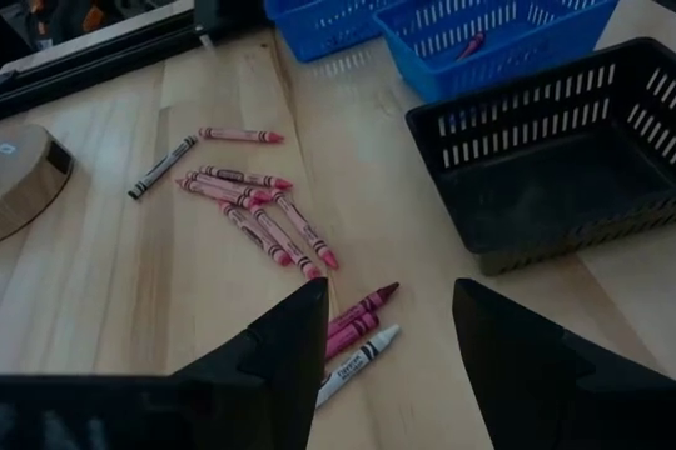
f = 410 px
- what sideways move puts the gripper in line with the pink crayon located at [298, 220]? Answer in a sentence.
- For the fingers to line up with the pink crayon located at [298, 220], the hand should shift 2.1 in left.
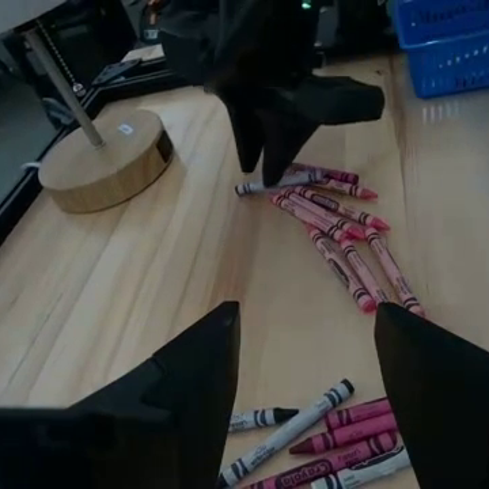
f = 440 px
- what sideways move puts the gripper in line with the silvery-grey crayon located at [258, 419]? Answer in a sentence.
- For the fingers to line up with the silvery-grey crayon located at [258, 419], the hand should shift 0.7 in left.
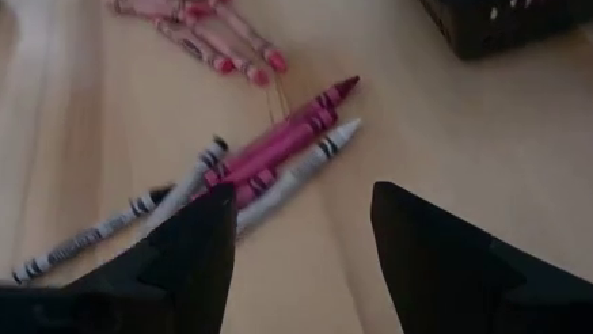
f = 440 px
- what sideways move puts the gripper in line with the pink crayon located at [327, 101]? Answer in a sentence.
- For the fingers to line up with the pink crayon located at [327, 101], the hand should shift 0.7 in right.
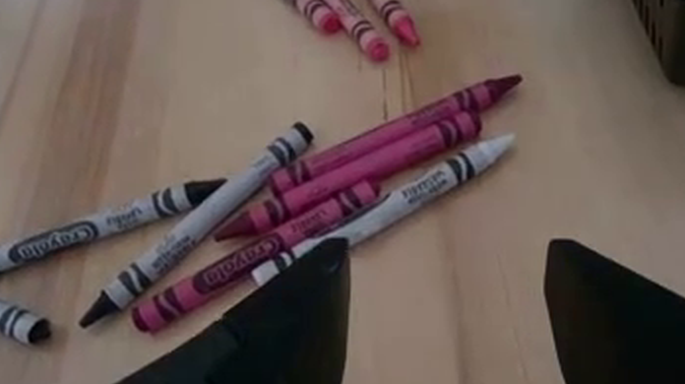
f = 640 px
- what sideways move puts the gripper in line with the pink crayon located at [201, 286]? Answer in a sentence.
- For the fingers to line up with the pink crayon located at [201, 286], the hand should shift 2.6 in left.
